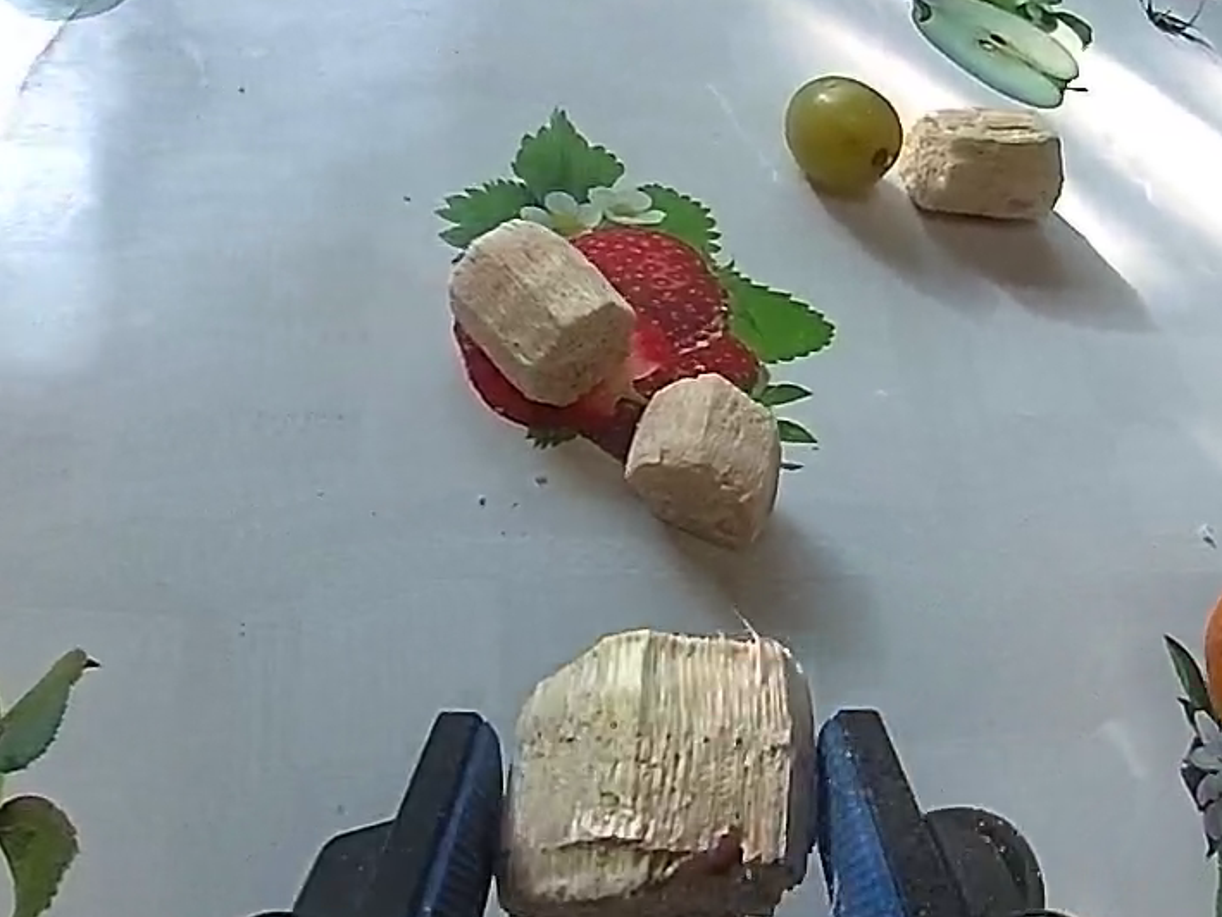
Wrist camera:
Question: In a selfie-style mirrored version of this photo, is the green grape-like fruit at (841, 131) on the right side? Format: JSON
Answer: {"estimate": "no"}

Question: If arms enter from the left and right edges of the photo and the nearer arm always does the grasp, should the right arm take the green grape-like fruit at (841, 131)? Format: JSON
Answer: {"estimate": "yes"}

